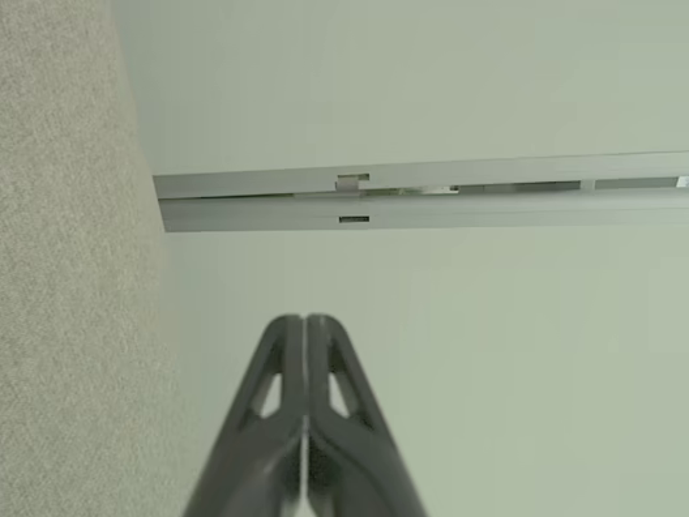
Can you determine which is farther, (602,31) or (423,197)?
(423,197)

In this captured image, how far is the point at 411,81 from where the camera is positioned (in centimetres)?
66.0

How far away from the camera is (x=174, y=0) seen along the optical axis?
2.046 feet

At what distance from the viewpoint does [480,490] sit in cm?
93.2

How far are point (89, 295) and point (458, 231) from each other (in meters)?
0.518

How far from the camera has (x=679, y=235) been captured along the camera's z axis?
28.89 inches

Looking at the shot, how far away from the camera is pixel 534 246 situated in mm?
740

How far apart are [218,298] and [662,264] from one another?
1.707ft

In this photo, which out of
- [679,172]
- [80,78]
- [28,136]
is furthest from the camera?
[679,172]

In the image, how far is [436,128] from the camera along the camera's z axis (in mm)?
684

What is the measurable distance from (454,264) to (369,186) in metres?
0.139

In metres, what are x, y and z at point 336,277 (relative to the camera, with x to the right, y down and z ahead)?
(-0.010, 0.023, 0.774)

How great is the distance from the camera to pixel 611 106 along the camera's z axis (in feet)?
2.234

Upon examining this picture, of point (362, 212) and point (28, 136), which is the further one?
point (362, 212)

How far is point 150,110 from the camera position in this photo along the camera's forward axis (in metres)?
0.677

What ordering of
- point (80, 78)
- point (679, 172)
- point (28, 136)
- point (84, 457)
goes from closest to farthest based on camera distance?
point (28, 136), point (84, 457), point (80, 78), point (679, 172)

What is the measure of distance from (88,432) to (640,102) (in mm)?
625

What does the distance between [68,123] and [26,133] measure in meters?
0.037

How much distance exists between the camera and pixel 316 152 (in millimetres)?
696

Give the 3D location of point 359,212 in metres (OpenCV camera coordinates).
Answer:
(0.017, -0.053, 0.734)

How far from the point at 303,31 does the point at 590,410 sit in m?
0.598

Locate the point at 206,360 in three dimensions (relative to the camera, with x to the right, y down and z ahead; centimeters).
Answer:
(-18.5, 13.8, 83.8)

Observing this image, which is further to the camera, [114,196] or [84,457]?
[114,196]
